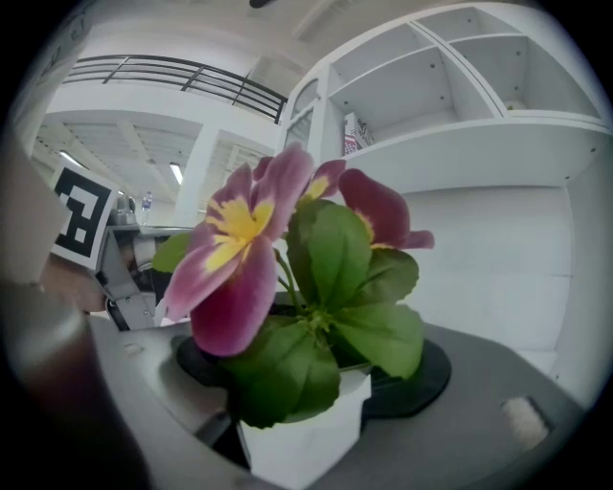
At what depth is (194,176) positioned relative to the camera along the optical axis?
4.301 ft

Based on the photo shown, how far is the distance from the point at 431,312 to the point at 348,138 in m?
0.60

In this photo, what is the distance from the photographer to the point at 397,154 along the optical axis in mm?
245

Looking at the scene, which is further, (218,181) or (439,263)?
(218,181)

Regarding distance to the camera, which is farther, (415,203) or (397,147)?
(415,203)

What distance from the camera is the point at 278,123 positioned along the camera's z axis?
1.93 m

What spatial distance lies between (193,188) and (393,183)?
1.86 m

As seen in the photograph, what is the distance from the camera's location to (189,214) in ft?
4.35

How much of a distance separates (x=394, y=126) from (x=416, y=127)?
9.5 cm

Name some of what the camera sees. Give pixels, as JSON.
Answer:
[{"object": "flowers", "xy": [278, 249]}, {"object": "small white pot", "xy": [305, 438]}]

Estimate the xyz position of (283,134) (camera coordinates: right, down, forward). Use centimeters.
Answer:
(-11.1, -49.3, 57.1)

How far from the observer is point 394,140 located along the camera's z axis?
218mm

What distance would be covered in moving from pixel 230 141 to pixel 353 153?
6.902ft

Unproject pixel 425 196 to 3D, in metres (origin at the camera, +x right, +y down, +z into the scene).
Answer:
(0.381, -0.146, 0.381)

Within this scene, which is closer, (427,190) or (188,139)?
(427,190)

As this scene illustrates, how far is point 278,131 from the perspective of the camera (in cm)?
180.3

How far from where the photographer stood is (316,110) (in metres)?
0.40

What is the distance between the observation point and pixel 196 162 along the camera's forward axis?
1292mm
